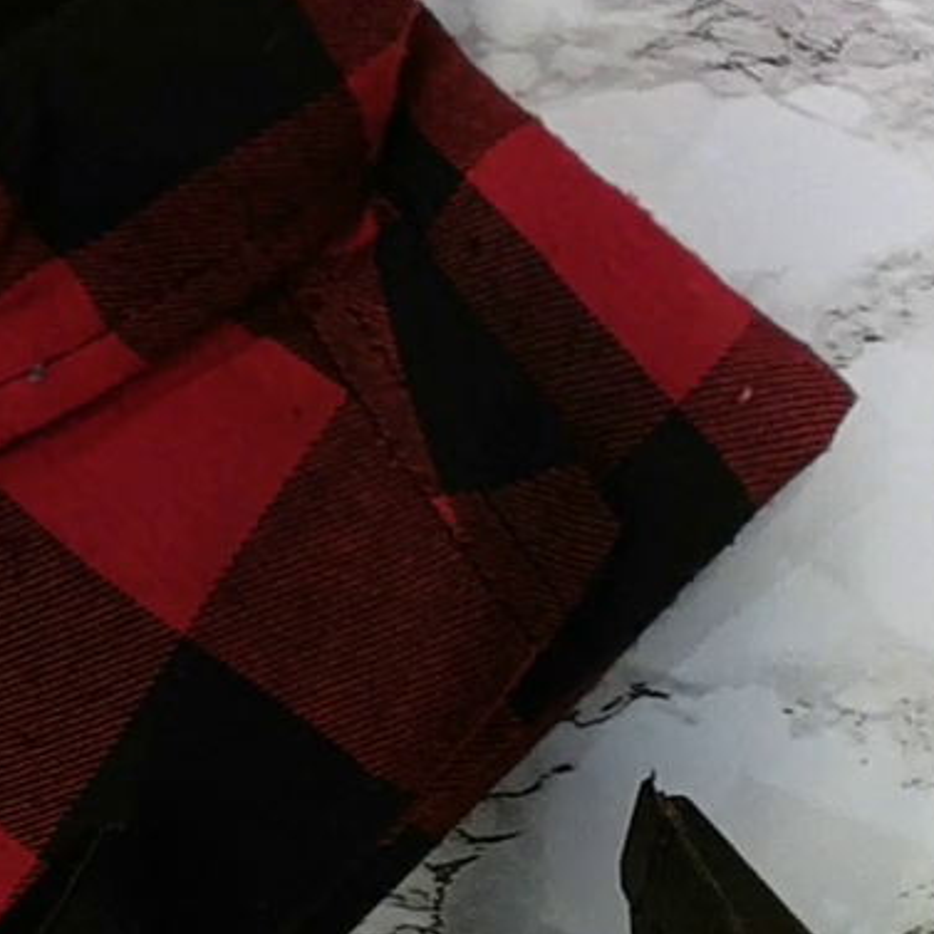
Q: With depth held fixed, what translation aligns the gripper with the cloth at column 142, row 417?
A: 1.1 inches left / 1.7 inches up.
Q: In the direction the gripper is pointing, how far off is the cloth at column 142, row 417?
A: 1.4 inches.
